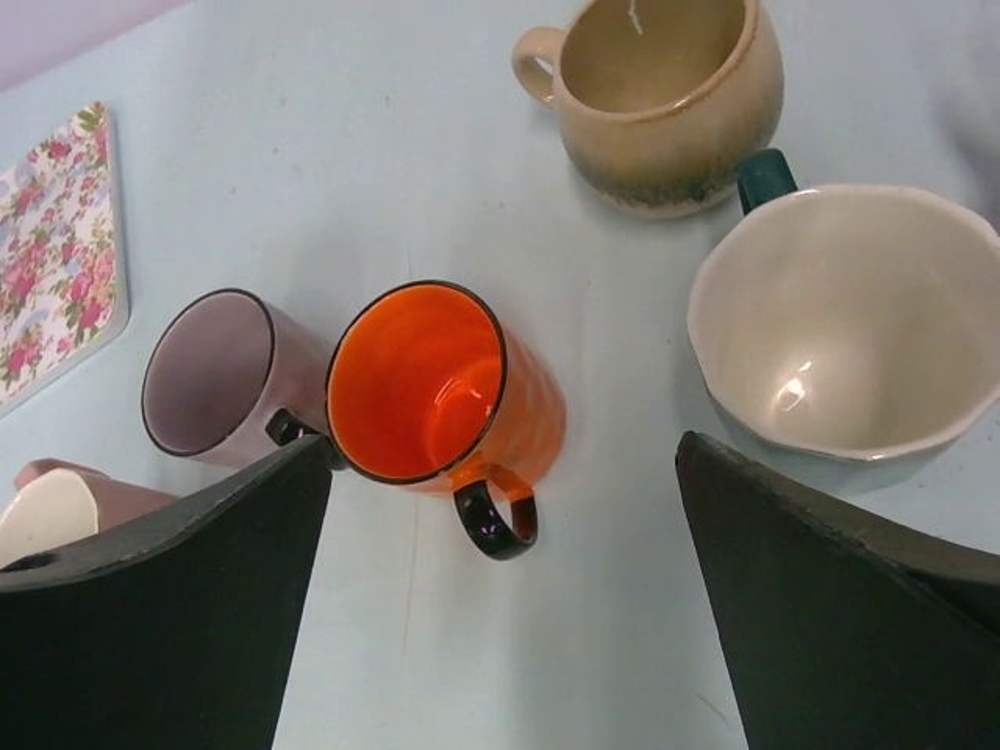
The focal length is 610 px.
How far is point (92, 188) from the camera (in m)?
0.572
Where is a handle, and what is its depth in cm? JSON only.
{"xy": [766, 178], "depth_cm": 20.5}
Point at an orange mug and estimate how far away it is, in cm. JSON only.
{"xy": [442, 405], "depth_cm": 32.9}
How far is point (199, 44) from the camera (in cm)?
58.5
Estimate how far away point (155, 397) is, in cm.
31.5
